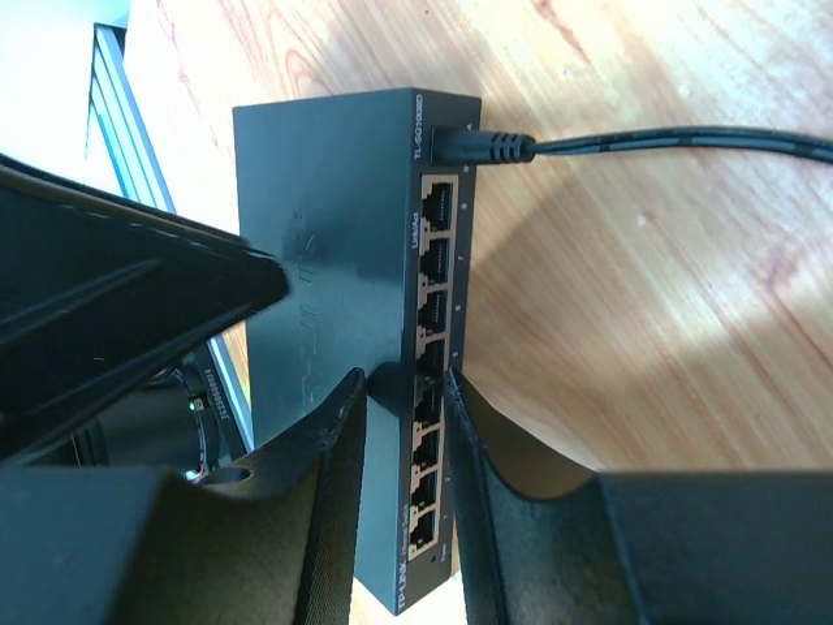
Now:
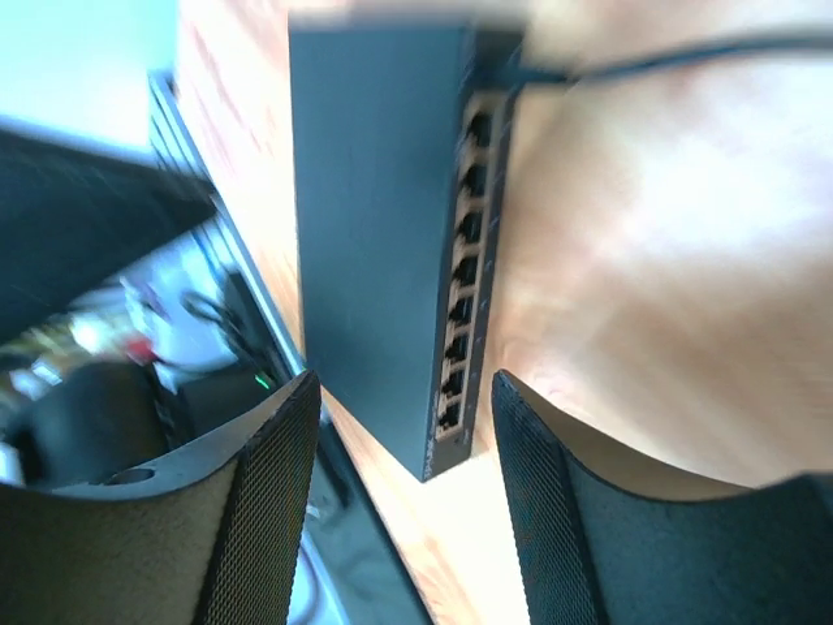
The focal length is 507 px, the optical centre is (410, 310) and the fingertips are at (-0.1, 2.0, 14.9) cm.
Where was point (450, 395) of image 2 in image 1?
[423, 506]
